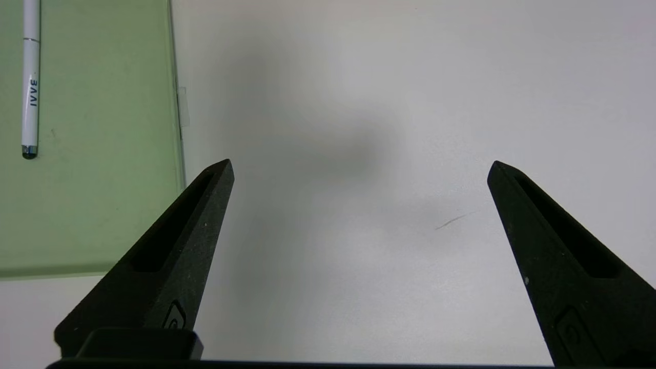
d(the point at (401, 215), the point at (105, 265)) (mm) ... 237
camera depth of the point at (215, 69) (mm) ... 257
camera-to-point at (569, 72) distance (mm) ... 242
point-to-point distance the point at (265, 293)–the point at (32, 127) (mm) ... 225
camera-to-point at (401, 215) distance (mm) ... 250
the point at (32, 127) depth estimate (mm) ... 258
